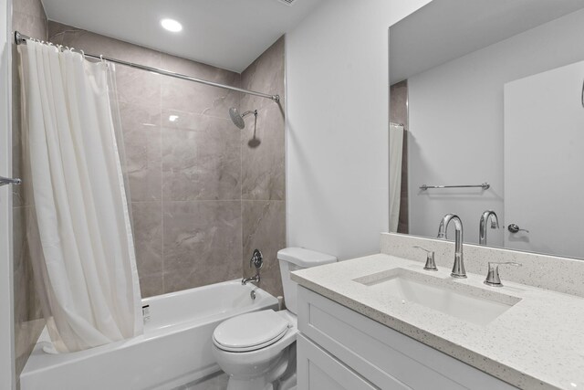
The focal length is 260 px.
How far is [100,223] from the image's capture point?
1.40 m

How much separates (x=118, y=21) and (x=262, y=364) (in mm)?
2402

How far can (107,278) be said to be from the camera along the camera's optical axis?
4.63 feet

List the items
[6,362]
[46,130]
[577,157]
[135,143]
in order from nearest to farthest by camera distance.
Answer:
[577,157] < [6,362] < [46,130] < [135,143]

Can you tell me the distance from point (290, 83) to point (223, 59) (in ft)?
2.67

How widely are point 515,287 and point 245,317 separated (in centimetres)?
136

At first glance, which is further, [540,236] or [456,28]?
[456,28]

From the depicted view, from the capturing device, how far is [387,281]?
39.7 inches

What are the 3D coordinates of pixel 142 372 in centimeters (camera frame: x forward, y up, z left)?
(142, -97, 82)

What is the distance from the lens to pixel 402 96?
123 cm

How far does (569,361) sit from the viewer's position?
0.45m

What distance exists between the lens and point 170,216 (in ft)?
7.27

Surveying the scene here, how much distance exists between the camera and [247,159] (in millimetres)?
2477

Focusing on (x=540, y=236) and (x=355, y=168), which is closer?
(x=540, y=236)

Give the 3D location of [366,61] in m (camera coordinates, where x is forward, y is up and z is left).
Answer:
(1.38, 0.71, -0.39)

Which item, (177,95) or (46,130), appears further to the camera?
(177,95)

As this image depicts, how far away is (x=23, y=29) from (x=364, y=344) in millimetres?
2071

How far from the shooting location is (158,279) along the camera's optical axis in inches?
84.7

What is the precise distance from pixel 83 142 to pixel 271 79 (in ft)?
4.63

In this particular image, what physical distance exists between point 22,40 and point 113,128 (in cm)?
51

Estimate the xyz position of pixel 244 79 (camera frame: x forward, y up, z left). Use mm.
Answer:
(2586, 1144, 477)

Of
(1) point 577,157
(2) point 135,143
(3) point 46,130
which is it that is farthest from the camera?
(2) point 135,143

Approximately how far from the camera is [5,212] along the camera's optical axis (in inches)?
40.1
